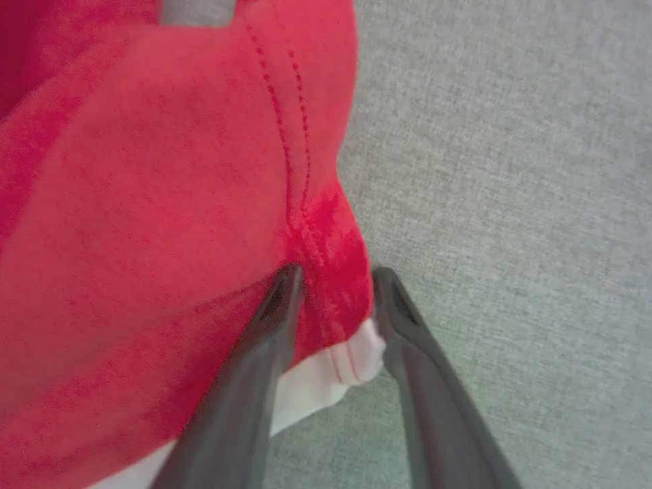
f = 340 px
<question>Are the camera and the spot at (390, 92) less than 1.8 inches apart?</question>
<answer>No</answer>
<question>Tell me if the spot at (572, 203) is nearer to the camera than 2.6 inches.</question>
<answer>No</answer>
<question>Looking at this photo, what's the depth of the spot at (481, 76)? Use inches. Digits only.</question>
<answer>4.1</answer>
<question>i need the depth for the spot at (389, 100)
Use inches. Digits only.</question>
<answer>4.0</answer>
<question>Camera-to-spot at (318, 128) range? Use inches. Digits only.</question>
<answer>3.6</answer>
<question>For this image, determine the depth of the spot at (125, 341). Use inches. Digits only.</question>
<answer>3.6</answer>
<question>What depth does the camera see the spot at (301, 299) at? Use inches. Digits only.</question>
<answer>3.7</answer>
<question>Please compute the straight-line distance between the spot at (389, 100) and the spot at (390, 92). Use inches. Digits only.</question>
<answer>0.1</answer>
